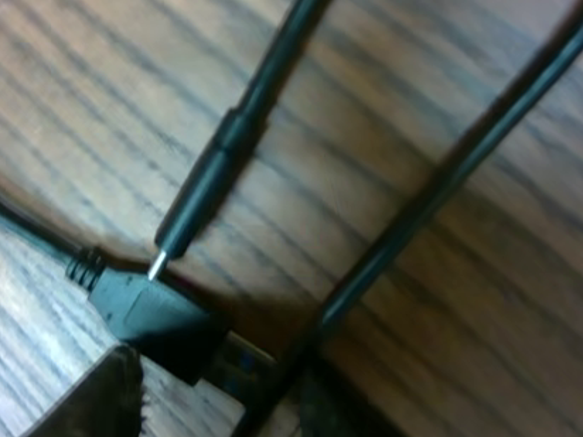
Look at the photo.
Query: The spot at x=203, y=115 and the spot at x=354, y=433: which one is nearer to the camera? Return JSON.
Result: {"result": "spot at x=354, y=433"}
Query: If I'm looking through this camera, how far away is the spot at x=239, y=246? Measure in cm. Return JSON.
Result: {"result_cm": 9.6}
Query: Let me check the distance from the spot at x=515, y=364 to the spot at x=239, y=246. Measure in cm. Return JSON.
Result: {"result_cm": 5.8}
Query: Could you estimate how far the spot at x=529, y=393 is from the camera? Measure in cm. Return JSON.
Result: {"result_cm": 9.7}
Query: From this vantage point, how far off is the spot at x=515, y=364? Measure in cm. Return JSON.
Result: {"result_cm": 9.6}
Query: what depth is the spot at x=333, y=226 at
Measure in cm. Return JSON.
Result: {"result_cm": 9.3}
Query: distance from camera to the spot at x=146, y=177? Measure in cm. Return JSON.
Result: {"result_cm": 9.5}
